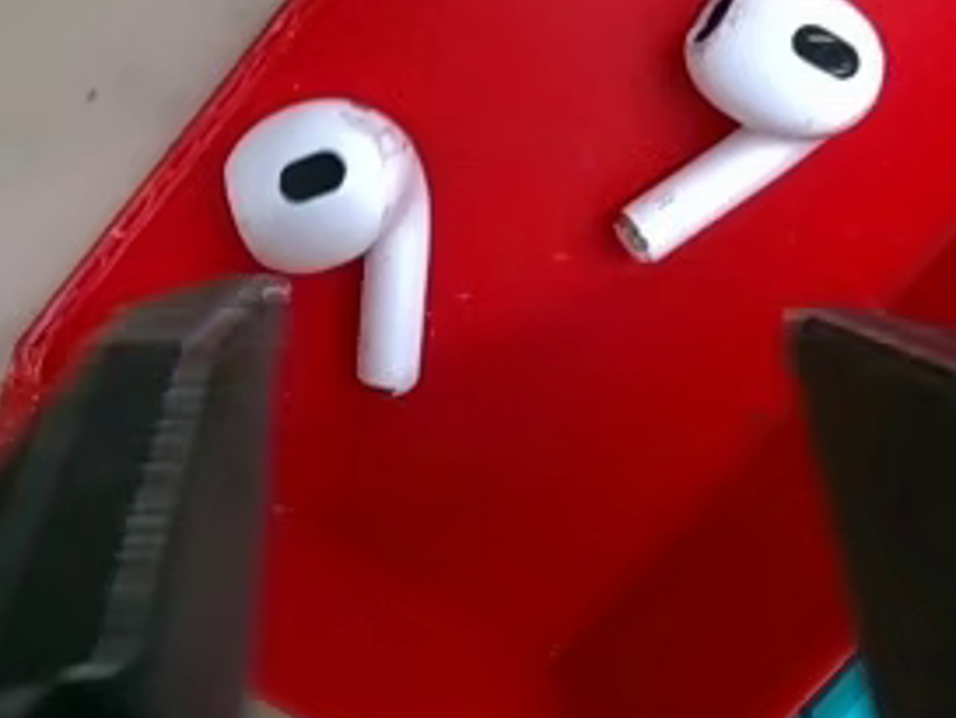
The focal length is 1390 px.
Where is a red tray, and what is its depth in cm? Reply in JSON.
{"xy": [558, 593], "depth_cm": 15.9}
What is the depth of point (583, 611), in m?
0.160
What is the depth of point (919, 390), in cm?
8.5
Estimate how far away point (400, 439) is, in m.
0.150
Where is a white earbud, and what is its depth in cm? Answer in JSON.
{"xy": [327, 180], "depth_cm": 13.1}
